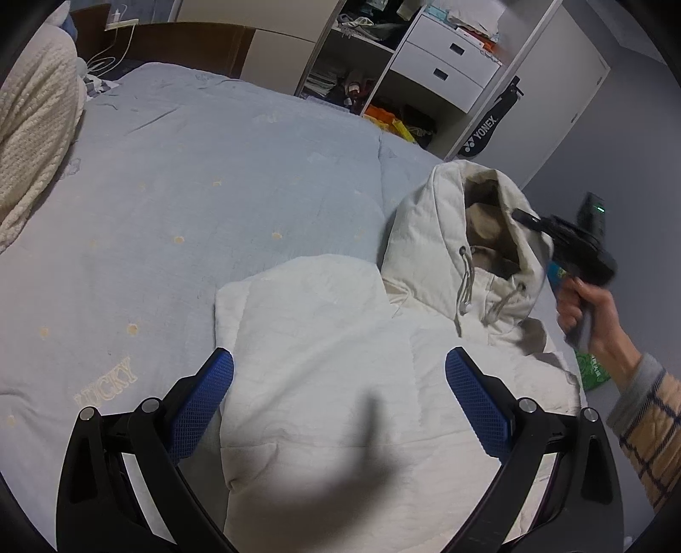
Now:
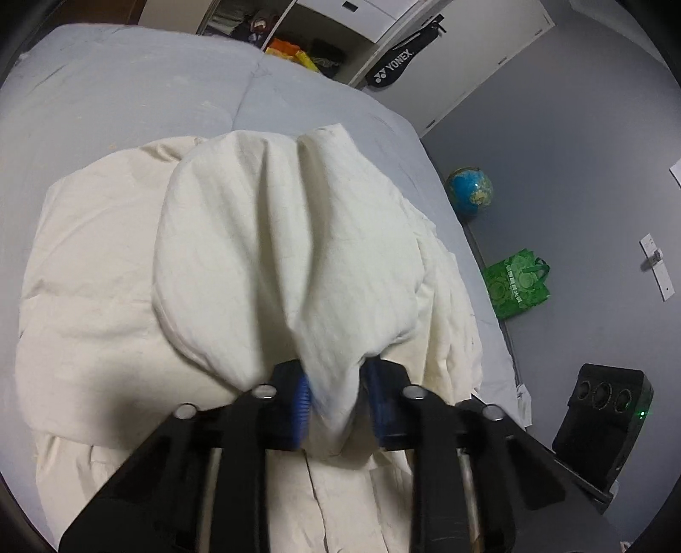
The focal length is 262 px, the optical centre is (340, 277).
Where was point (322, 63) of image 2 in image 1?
[416, 132]
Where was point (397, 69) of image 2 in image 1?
[484, 138]
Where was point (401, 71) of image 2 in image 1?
[488, 139]
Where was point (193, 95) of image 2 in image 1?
[337, 175]
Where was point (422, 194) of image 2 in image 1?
hidden
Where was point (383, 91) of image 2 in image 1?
[473, 161]
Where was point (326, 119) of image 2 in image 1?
hidden
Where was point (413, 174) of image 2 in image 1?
hidden
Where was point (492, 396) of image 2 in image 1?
hidden
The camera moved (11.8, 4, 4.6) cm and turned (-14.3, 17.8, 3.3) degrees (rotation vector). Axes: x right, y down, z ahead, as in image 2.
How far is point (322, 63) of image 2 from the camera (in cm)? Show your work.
In image 1: (416, 132)
Lens distortion: too large to triangulate
Estimated depth ~ 127.7 cm
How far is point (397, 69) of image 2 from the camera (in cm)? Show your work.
In image 1: (484, 138)
Lens distortion: too large to triangulate
Estimated depth ~ 144.0 cm
